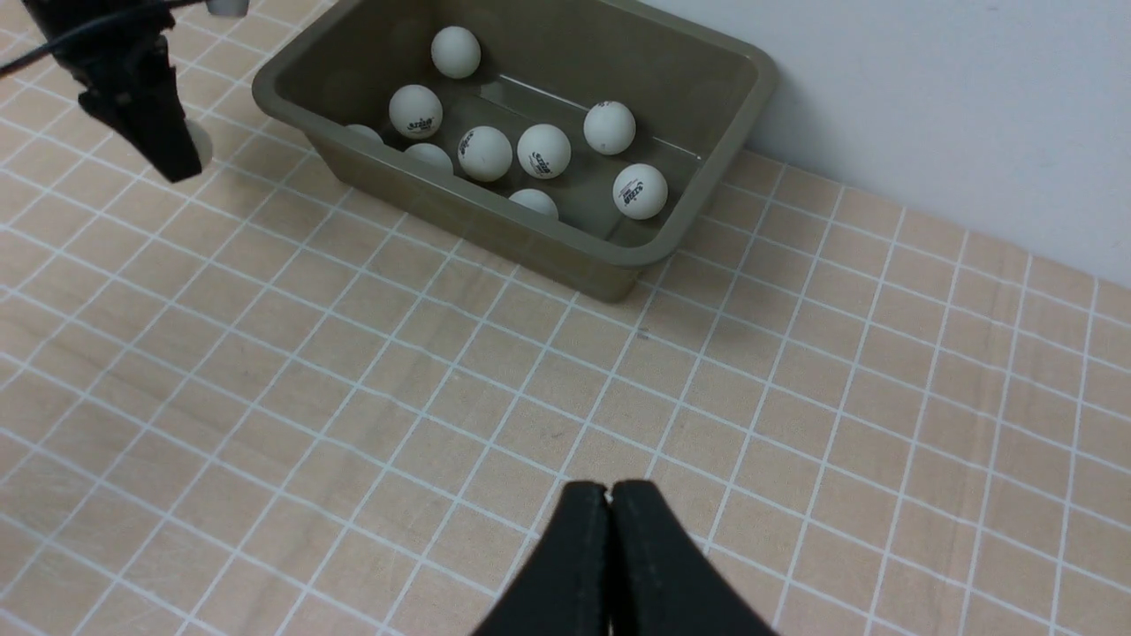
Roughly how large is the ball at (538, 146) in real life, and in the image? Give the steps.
Real size ≈ 4.0 cm
Edges: (524, 132), (563, 171)
Size in the image = √((563 - 524)² + (171 - 132)²) = 55 px
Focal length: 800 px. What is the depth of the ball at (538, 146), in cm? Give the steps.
Distance = focal length × real size / size in the image = 800 × 4.0 / 55 = 58.2 cm
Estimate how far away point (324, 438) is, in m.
0.49
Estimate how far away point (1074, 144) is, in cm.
52.7
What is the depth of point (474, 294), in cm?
55.3
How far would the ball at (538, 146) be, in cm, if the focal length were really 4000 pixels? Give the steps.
Distance = focal length × real size / size in the image = 4000 × 4.0 / 55 = 290.9 cm
